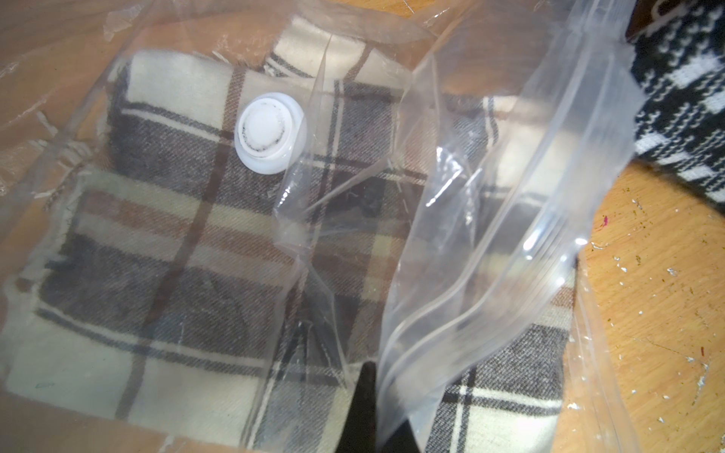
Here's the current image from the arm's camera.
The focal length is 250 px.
From the camera, how far is the surface at [629, 330]?
8.6 inches.
The surface at [660, 232] vs the surface at [264, 116], which is nearer the lens?
The surface at [264, 116].
I want to know how far the surface at [597, 241] is from the camera.
9.1 inches.
